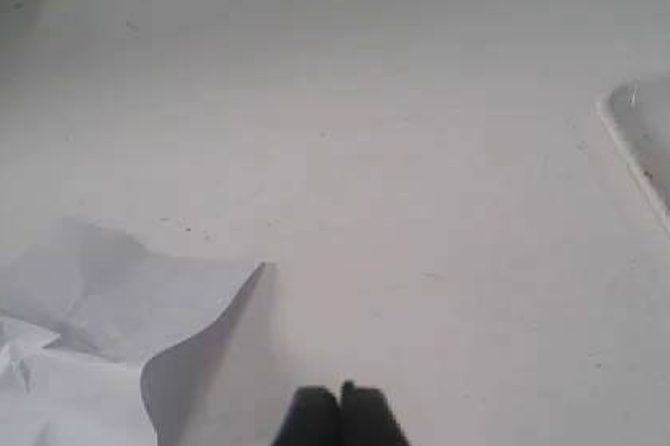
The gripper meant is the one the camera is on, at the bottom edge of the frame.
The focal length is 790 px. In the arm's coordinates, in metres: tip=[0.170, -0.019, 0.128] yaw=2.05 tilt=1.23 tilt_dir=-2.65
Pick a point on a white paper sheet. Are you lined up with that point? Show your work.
White paper sheet: at (60, 369)
Spot straight below the gripper: below the picture
Gap right in the picture ≈ -0.108 m
Gap up in the picture ≈ 0.124 m
Picture right, in the arm's axes = (cos(yaw), sin(yaw)) = (cos(2.05), sin(2.05)) = (-0.461, 0.887)
Picture up, in the arm's axes = (-sin(yaw), cos(yaw)) = (-0.887, -0.461)
Move = gap right · picture right + gap up · picture up = -0.108 · (-0.461, 0.887) + 0.124 · (-0.887, -0.461) = (-0.060, -0.153) m
Target = tip + move = (0.170, -0.019) + (-0.060, -0.153) = (0.110, -0.172) m
Length of the move = √((-0.060)² + (-0.153)²) = 0.164 m
Lined up (within 0.02 m)? 0.164 ≥ 0.02, so no
